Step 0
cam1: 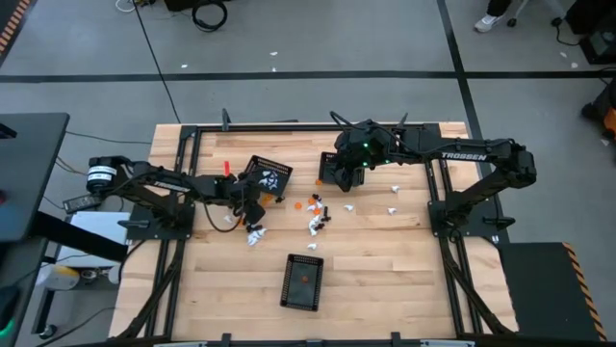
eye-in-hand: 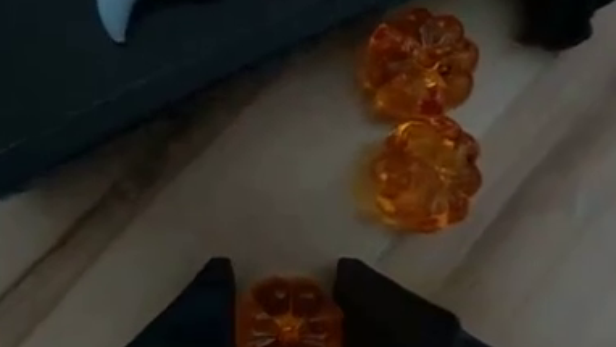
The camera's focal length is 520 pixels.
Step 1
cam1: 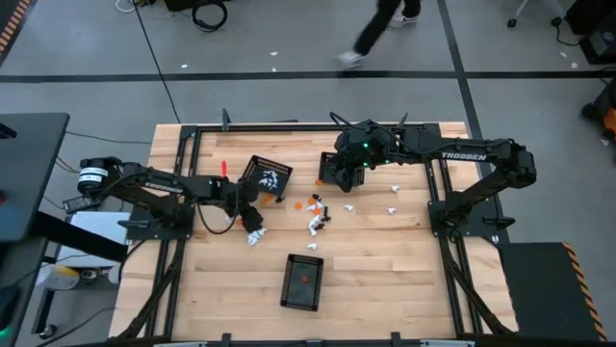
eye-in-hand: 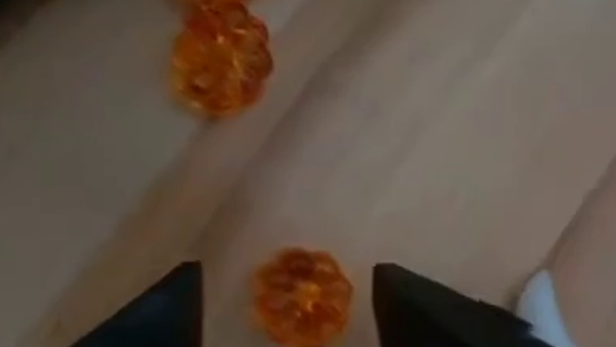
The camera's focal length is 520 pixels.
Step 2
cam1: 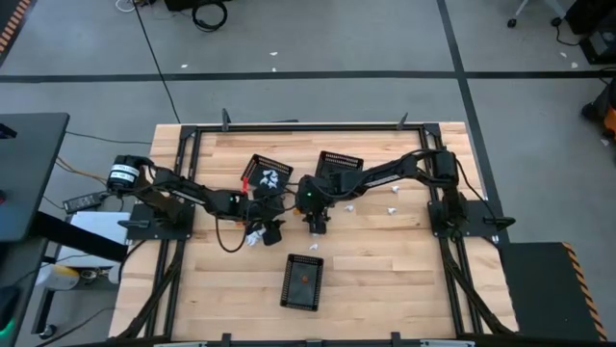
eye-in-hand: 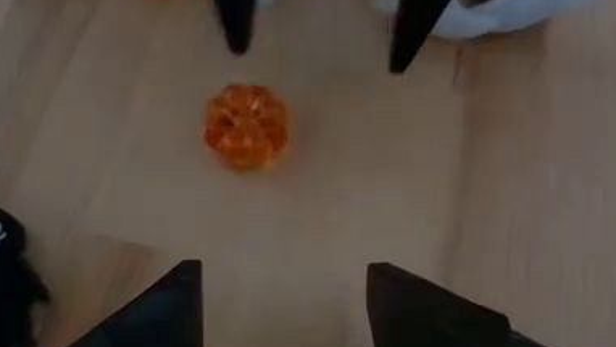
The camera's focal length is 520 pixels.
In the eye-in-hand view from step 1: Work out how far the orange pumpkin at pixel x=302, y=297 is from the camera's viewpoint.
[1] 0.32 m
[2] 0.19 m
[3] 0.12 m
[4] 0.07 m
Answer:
3
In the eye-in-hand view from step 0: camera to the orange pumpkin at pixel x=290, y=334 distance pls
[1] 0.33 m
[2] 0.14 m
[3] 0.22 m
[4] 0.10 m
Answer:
4
